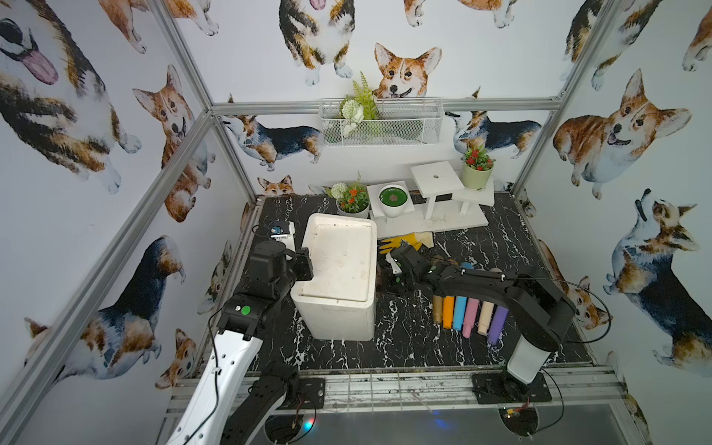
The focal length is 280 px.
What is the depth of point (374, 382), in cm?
77.7
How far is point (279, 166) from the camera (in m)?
1.150
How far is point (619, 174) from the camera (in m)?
0.758
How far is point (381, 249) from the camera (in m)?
1.034
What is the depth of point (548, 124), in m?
1.003
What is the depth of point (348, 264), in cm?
74.1
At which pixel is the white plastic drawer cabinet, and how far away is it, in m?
(339, 303), 0.648 m
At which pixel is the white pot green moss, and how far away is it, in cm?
(393, 198), 91.4 cm
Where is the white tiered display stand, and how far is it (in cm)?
(448, 205), 116.5 cm
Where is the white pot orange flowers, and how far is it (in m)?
(352, 198), 0.981 m
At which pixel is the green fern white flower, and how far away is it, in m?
(362, 106), 0.826 m
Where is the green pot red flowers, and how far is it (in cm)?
(477, 167), 97.5 cm
